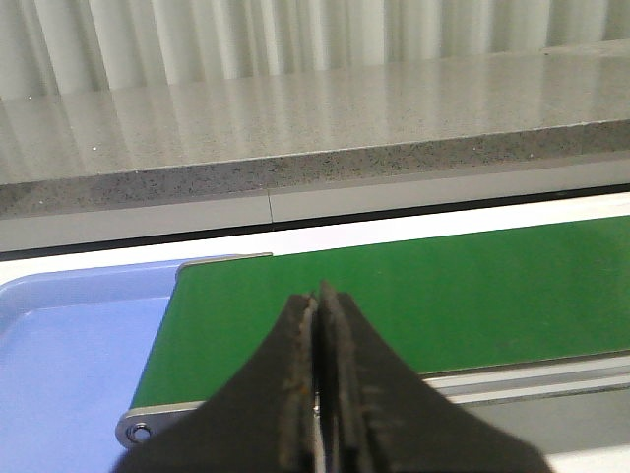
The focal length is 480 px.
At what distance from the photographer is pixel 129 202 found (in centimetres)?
57.6

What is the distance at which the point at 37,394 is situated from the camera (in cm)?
37.4

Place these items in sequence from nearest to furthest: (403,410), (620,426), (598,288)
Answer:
1. (403,410)
2. (620,426)
3. (598,288)

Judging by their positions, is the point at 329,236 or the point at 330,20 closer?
the point at 329,236

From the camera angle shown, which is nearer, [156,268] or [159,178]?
[156,268]

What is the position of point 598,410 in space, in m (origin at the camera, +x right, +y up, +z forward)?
(0.165, -0.114, 0.284)

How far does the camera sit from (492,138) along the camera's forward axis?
1.828 ft

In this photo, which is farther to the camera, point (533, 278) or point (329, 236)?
point (329, 236)

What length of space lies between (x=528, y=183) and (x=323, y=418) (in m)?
0.56

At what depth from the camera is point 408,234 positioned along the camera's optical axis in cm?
54.4

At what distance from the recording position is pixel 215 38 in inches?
40.44

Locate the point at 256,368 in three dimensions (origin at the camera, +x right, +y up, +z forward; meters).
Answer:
(-0.010, -0.026, 0.083)

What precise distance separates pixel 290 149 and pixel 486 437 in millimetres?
526

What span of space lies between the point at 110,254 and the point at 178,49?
60.5cm

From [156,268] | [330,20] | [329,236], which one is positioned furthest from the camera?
[330,20]

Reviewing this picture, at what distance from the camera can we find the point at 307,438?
6.8 centimetres

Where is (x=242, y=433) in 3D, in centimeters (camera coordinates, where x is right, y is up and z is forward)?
(-0.9, -2.8, 6.1)

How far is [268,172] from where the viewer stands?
22.24 inches

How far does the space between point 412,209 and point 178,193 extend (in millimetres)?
287

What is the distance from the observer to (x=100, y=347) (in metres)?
0.42

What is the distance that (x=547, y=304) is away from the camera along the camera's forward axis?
30.9 centimetres

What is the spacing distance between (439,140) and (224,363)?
372 mm

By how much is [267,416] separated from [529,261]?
0.33 metres
